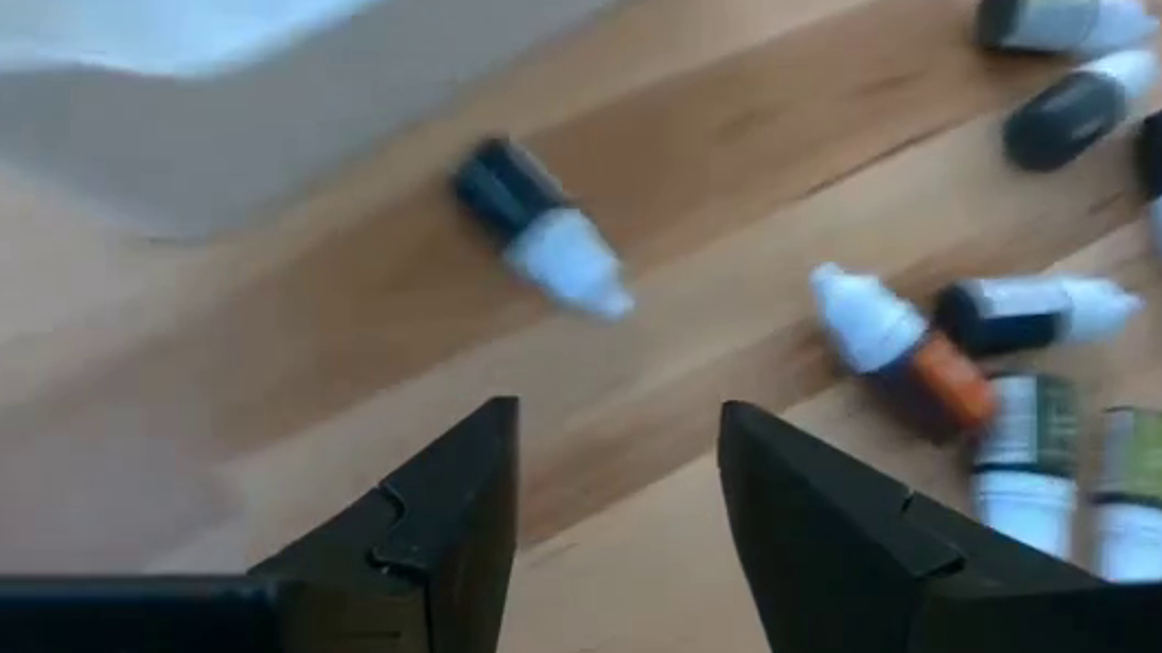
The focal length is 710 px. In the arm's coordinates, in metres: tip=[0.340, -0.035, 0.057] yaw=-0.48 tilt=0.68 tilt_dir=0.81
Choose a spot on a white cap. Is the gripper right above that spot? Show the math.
White cap: at (539, 229)
Where the gripper would land: (561, 465)
Offset right in the image ≈ -0.008 m
Offset up in the image ≈ 0.051 m
Image right, in the arm's axes = (cos(yaw), sin(yaw)) = (cos(-0.48), sin(-0.48)) = (0.887, -0.462)
Image up, in the arm's axes = (-sin(yaw), cos(yaw)) = (0.462, 0.887)
Move = offset right × image right + offset up × image up = -0.008 × (0.887, -0.462) + 0.051 × (0.462, 0.887) = (0.016, 0.049) m
Goal = tip + move = (0.340, -0.035) + (0.016, 0.049) = (0.356, 0.014) m
Length of the move = √(0.016² + 0.049²) = 0.052 m
Lined up (within 0.02 m)? 0.052 ≥ 0.02, so no
